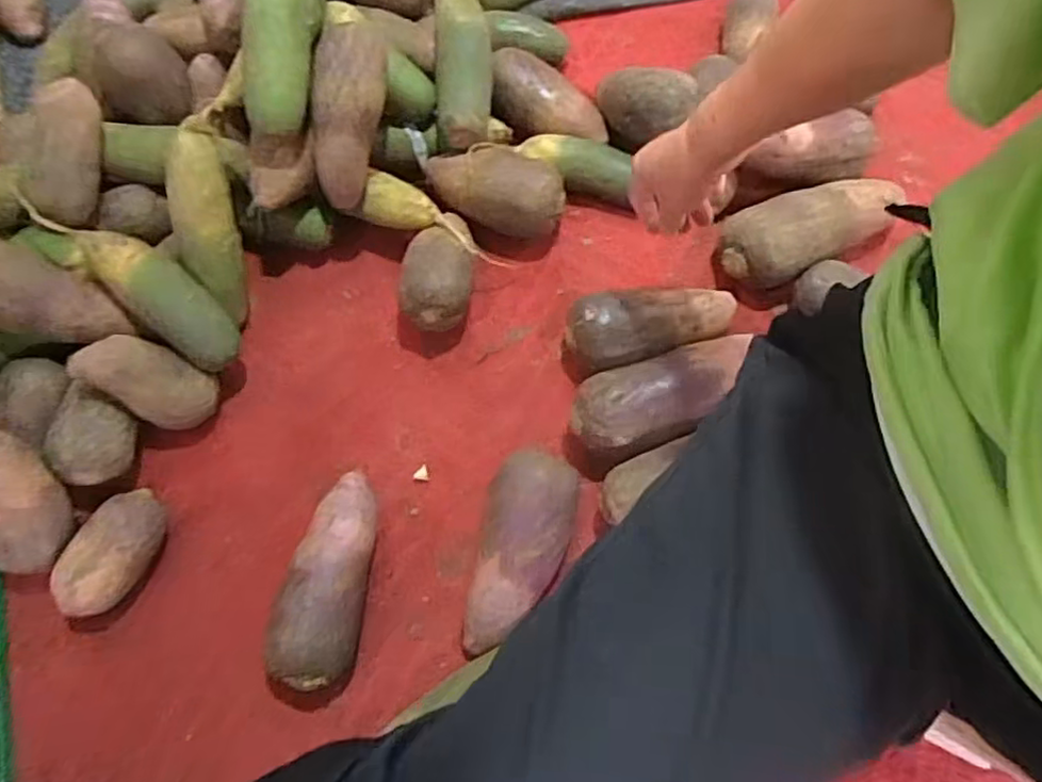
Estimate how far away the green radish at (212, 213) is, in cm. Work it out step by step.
Endpoints: (194, 129), (238, 327)
Physical size ≈ 19.5 cm
Apparent size = √((238 - 194)² + (327 - 129)²) = 203 px
Focal length ≈ 690 px
Distance = focal length × physical size / apparent size = 690 × 19.5 / 203 = 66.3 cm
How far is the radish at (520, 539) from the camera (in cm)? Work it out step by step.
Endpoints: (527, 447), (486, 651)
Physical size ≈ 18.4 cm
Apparent size = √((527 - 486)² + (651 - 447)²) = 208 px
Distance = focal length × physical size / apparent size = 690 × 18.4 / 208 = 61.0 cm
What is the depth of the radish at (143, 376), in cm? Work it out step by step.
Endpoints: (88, 344), (210, 417)
Physical size ≈ 13.4 cm
Apparent size = √((210 - 88)² + (417 - 344)²) = 142 px
Distance = focal length × physical size / apparent size = 690 × 13.4 / 142 = 65.1 cm
